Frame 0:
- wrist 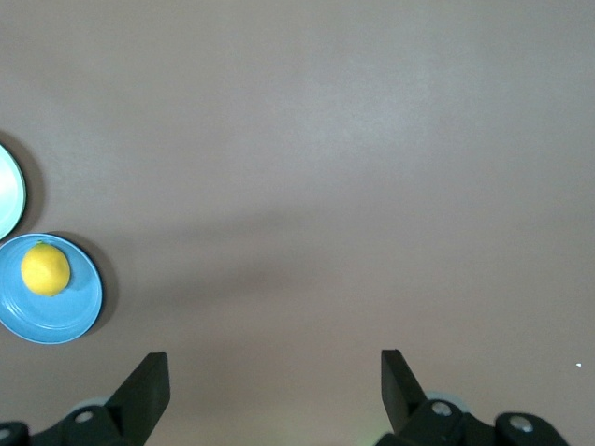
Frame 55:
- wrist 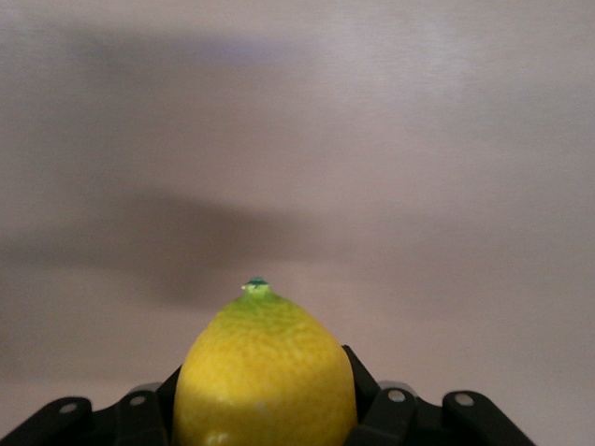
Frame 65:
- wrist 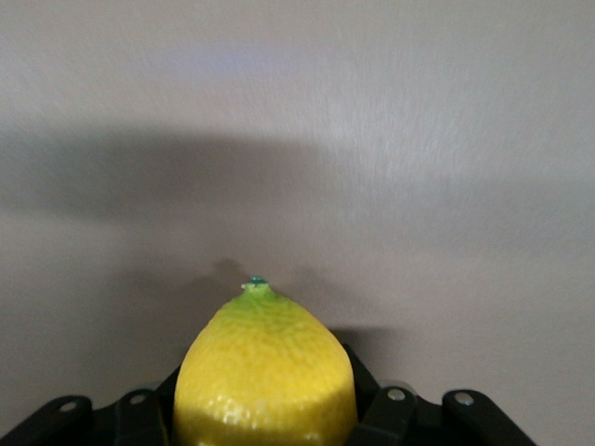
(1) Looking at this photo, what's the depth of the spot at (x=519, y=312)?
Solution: 158 mm
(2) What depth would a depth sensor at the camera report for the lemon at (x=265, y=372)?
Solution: 98 mm
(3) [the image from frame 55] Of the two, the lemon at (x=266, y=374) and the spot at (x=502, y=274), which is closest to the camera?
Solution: The lemon at (x=266, y=374)
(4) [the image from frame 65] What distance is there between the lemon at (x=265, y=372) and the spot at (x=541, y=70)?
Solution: 150 mm
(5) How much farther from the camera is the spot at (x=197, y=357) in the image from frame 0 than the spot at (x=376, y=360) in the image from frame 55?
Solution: 363 mm
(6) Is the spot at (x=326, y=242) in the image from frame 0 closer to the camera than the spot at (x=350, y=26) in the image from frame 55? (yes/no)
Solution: No
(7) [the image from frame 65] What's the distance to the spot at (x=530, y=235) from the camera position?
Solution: 152 mm
